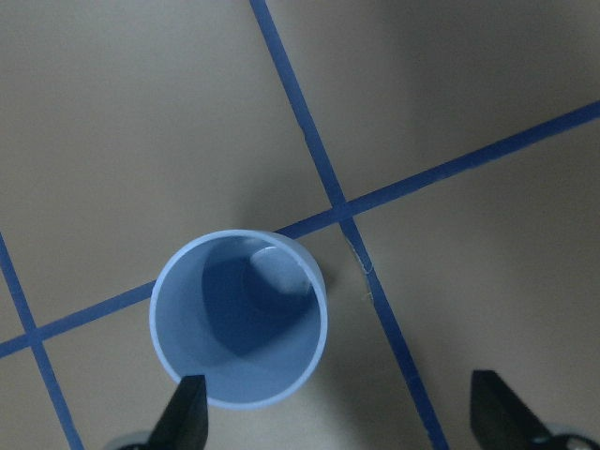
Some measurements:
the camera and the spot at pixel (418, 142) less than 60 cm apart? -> yep
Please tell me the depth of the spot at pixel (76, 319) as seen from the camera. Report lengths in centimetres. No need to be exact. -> roughly 31 cm
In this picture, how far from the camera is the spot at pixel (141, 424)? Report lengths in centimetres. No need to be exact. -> roughly 31 cm
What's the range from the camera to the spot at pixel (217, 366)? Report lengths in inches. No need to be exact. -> roughly 9 in
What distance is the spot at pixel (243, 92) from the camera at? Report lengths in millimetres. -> roughly 289 mm
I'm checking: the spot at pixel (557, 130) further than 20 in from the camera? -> nope
